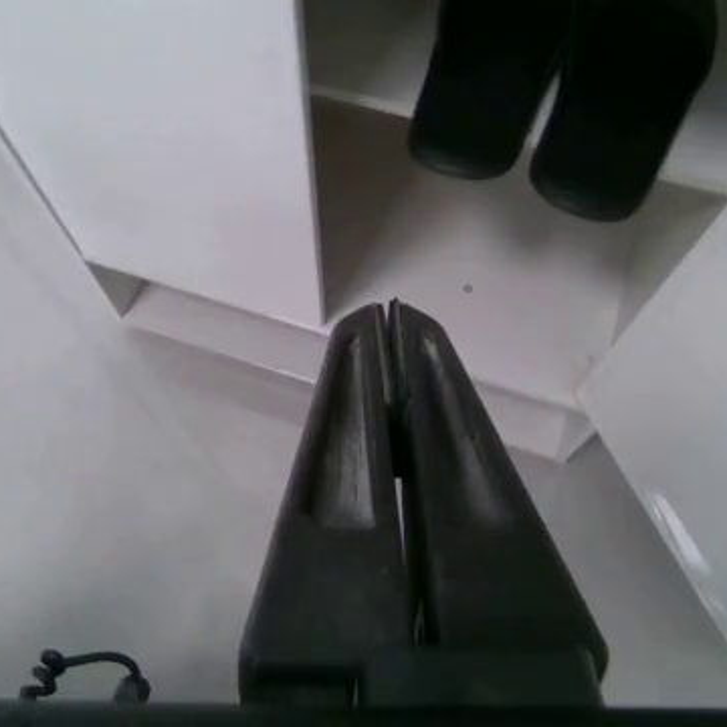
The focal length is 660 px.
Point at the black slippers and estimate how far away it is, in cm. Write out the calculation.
Location: (485, 91)
Endpoints: (429, 66), (542, 96)
Size in pixels = sqrt((542 - 429)^2 + (96 - 66)^2) = 117 px
Actual size ≈ 8.2 cm
Distance from the camera = focal length * actual size / size in pixels = 660 * 8.2 / 117 = 46.3 cm
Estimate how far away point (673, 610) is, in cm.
65.0
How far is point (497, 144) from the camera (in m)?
0.441
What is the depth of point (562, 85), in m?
0.450
